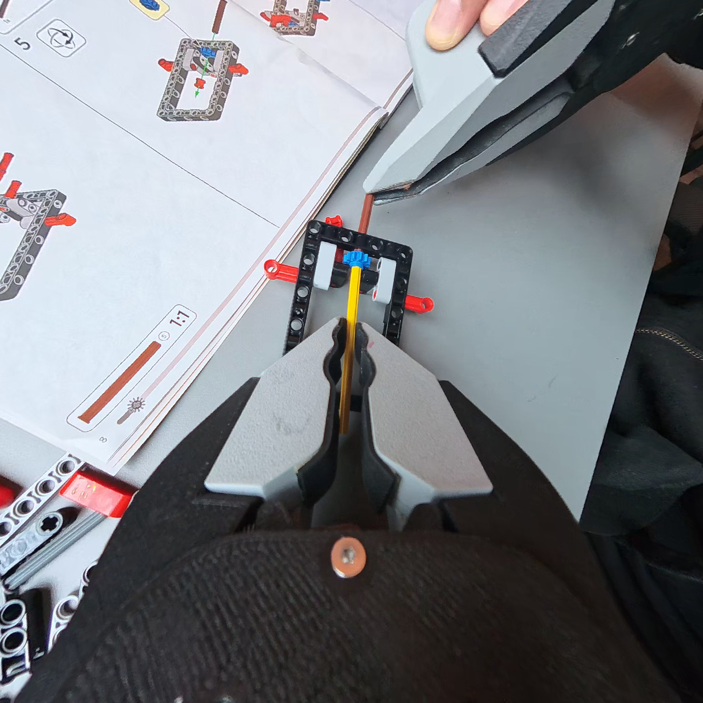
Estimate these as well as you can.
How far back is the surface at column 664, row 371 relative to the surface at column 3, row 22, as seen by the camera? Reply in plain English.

Something like 4.7 centimetres.

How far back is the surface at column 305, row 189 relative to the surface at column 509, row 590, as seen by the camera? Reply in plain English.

Something like 12.7 centimetres.

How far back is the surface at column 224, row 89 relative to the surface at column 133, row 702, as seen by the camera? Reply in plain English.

Something like 14.0 centimetres.

